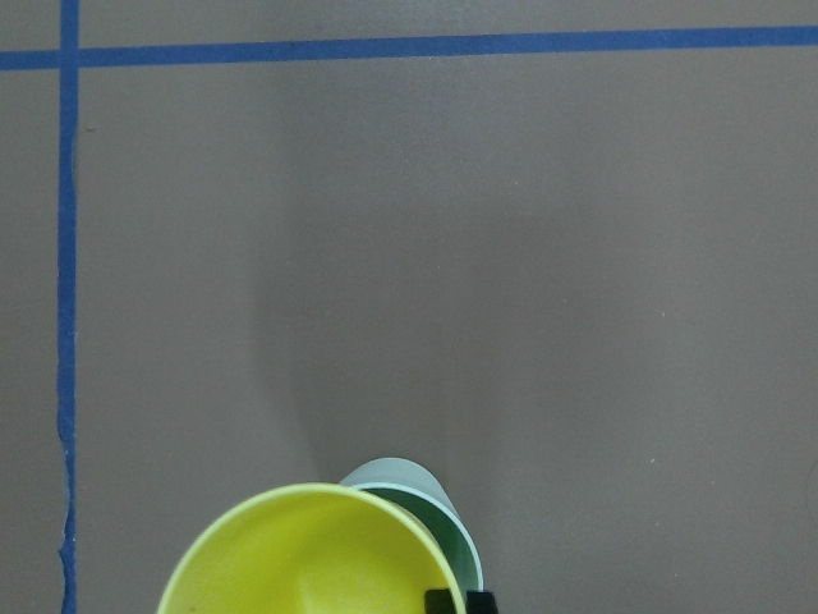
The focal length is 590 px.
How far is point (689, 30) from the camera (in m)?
0.305
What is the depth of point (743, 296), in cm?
30.3
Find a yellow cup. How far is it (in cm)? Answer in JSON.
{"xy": [302, 549], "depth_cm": 20.6}
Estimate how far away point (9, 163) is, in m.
0.314
